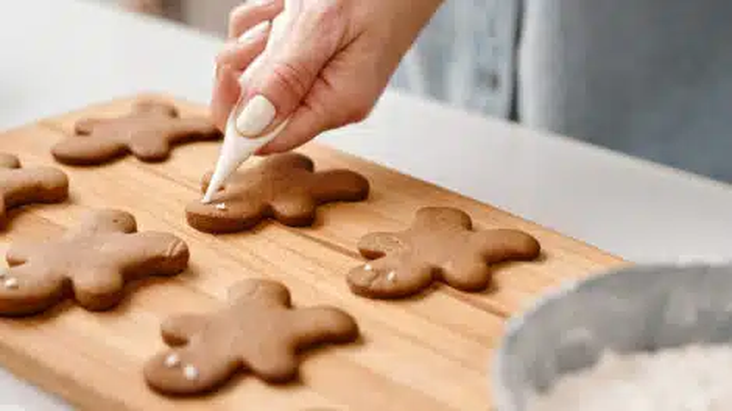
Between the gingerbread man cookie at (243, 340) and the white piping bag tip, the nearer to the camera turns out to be the gingerbread man cookie.
